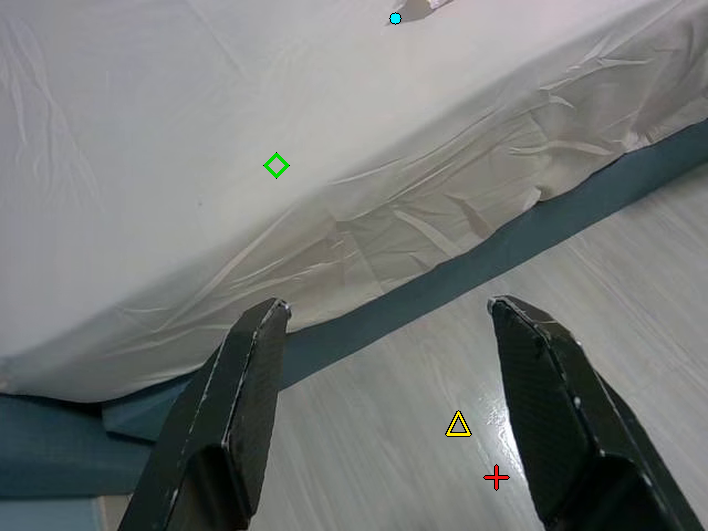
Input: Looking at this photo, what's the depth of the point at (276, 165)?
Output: 50.2 centimetres
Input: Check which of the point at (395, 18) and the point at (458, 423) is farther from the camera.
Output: the point at (458, 423)
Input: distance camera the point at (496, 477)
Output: 70.8 centimetres
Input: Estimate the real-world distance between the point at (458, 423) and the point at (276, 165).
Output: 51.5 centimetres
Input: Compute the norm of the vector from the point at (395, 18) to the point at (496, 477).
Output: 67.4 centimetres
